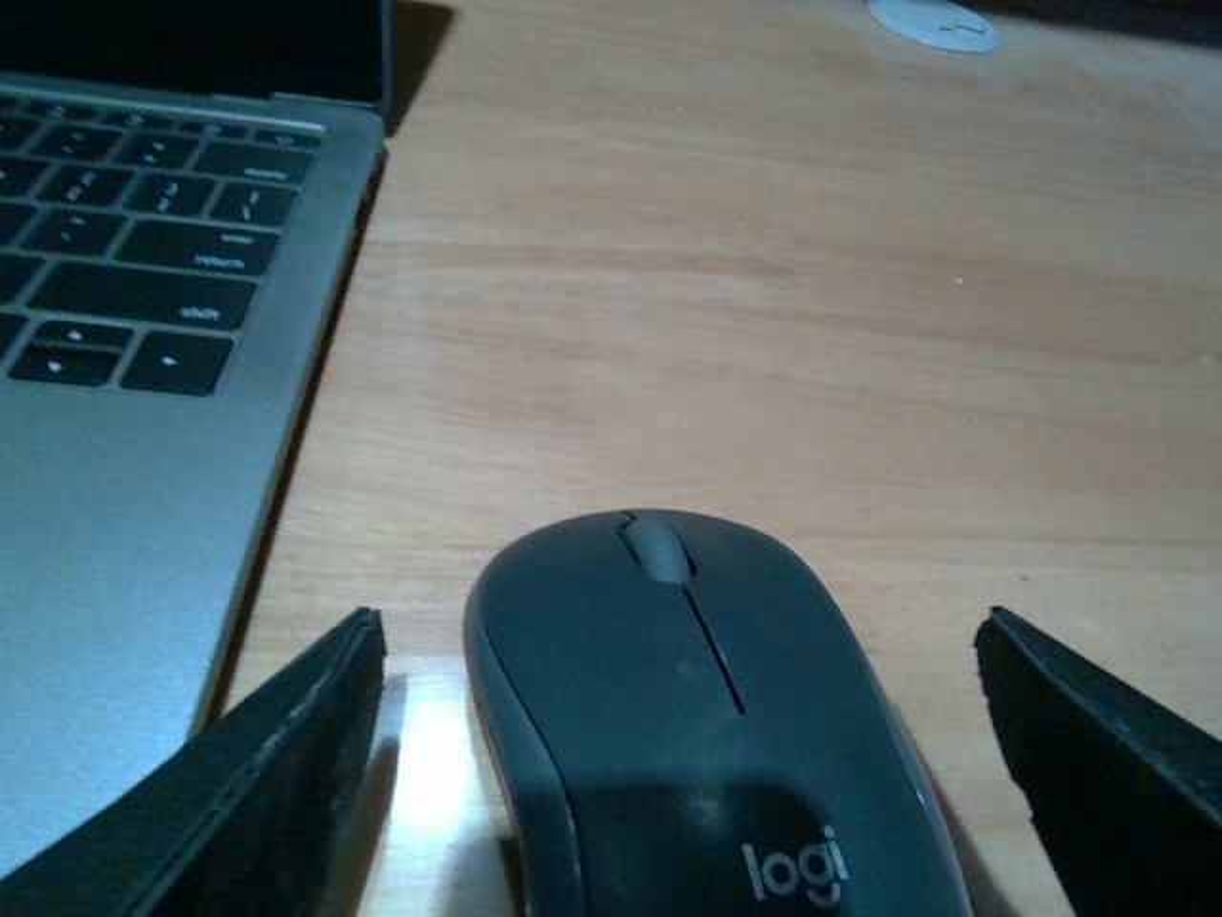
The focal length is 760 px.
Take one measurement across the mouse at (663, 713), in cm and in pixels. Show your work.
True span ≈ 5.7 cm
Opposite edges: (478, 713), (894, 713)
Span in the image = 894 − 478 = 416 px
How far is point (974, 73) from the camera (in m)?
0.36
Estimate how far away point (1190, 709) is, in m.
0.14
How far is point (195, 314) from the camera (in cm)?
15.8
